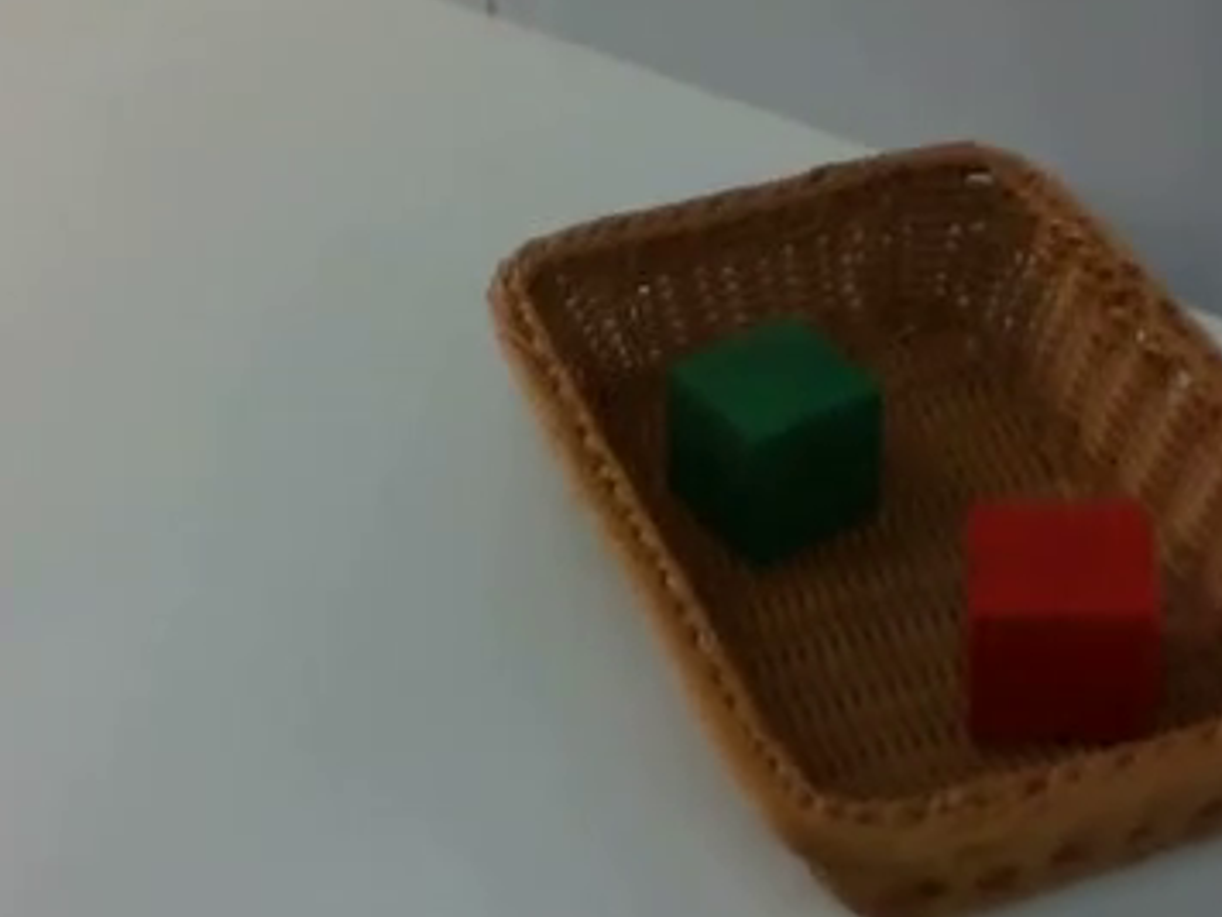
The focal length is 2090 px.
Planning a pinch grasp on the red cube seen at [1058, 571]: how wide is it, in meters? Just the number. 0.050
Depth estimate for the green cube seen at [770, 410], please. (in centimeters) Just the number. 61.9
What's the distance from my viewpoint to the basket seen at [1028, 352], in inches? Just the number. 27.4
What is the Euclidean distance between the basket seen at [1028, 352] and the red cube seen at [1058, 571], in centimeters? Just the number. 16.1
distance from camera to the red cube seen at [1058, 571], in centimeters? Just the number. 55.8
